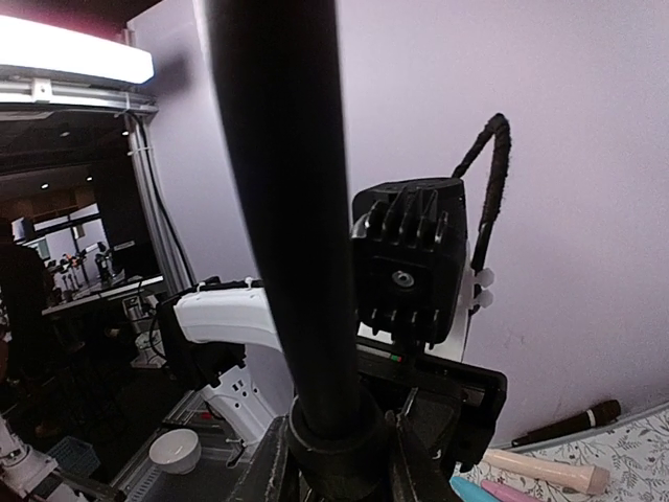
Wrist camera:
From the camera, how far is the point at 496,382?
0.14 metres
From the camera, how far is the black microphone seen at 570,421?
0.54 metres
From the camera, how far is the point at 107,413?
2.18 metres
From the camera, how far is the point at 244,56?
0.03 metres
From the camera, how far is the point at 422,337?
0.12 metres
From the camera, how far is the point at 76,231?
2.94 metres
